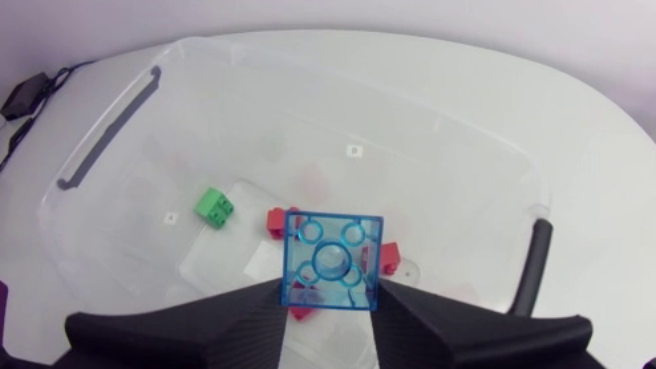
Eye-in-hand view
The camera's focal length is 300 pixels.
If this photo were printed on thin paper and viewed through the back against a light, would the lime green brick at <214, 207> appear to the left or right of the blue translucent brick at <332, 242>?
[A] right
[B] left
A

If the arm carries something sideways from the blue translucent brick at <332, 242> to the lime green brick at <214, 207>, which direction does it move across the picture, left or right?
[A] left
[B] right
A

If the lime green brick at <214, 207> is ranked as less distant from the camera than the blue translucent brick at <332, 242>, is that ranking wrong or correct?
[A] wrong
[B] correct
A

